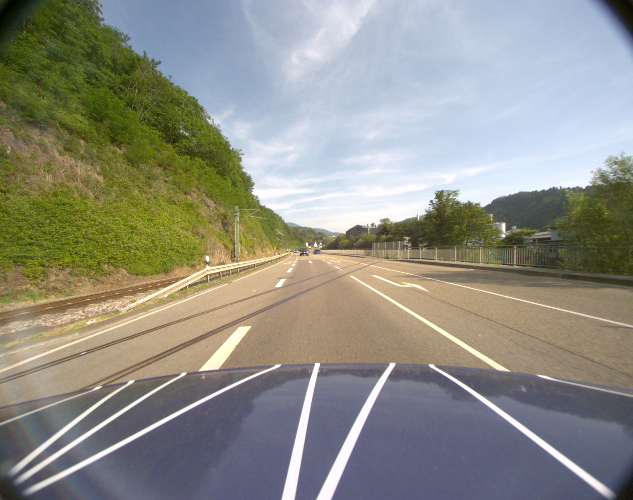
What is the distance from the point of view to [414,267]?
50.1 feet

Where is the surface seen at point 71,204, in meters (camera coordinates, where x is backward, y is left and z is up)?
(-13.46, 14.89, 2.89)

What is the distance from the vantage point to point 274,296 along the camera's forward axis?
8167mm

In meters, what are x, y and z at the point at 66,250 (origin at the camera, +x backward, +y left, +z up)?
(-11.11, 12.55, 0.10)

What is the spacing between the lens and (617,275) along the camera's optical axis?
26.8 feet

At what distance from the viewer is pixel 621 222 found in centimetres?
816

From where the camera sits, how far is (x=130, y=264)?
45.7ft

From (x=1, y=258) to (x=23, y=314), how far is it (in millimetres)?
4468

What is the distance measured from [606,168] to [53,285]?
23.3m

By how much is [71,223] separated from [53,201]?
2459 mm

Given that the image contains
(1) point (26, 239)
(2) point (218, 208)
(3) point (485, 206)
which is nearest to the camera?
(1) point (26, 239)

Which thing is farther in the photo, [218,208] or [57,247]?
[218,208]

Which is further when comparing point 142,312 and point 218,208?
point 218,208

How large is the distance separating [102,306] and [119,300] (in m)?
0.73

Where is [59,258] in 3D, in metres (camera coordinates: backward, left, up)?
(-10.59, 12.29, -0.30)

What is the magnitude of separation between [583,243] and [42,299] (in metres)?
23.3

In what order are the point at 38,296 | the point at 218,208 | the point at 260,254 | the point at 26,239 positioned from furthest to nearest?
the point at 260,254
the point at 218,208
the point at 26,239
the point at 38,296

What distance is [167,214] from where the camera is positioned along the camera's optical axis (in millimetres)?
21671

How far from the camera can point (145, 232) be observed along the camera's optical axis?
16.9 meters

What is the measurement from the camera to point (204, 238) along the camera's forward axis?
24.1m

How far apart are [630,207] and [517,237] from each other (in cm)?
6485

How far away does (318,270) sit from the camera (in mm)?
16808

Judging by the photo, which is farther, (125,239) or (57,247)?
(125,239)
